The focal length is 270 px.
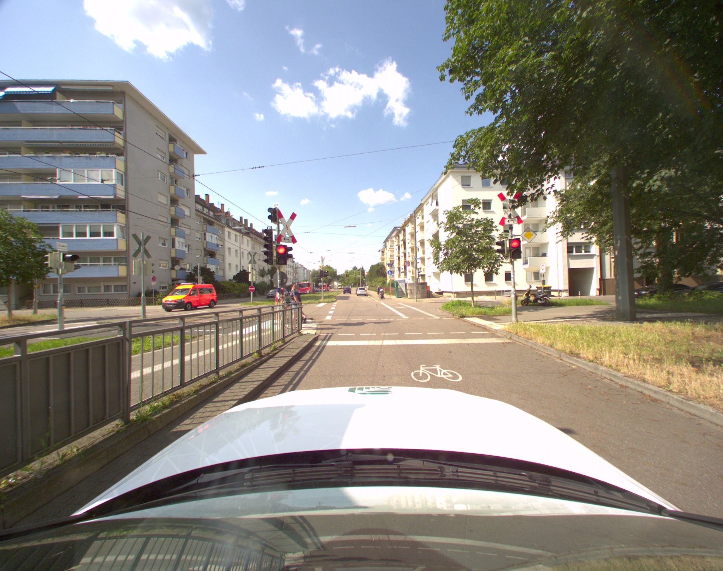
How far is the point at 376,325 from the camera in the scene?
1034cm

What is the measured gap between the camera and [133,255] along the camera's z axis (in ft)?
45.3

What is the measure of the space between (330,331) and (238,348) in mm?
4577

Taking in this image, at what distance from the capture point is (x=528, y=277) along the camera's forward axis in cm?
3447

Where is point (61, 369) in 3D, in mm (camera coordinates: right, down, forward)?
(-5989, 1648, 5312)

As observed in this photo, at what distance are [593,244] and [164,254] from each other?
43324mm

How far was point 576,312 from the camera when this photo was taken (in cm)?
1170

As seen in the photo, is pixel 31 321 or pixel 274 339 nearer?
pixel 274 339

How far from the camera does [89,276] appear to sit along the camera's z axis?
2709cm

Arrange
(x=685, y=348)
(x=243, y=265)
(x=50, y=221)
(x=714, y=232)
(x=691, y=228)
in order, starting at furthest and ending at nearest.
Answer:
(x=243, y=265) → (x=50, y=221) → (x=691, y=228) → (x=714, y=232) → (x=685, y=348)

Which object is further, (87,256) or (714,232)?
(87,256)

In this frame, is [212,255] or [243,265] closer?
[212,255]

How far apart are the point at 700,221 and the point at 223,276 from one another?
5826cm

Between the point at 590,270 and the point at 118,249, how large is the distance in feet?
163

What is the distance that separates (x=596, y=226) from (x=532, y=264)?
53.5ft

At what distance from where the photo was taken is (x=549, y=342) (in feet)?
19.9

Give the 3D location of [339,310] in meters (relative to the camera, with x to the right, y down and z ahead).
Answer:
(-1.74, 1.69, 17.35)

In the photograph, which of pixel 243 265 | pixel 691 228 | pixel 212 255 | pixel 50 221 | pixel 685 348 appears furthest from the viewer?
pixel 243 265

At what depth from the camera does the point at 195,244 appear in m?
43.1

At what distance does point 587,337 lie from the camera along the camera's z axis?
6.10 m

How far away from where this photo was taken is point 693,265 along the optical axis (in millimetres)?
10302

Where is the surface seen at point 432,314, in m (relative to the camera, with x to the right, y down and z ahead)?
(3.36, 1.57, 13.86)

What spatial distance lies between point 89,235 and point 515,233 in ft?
149
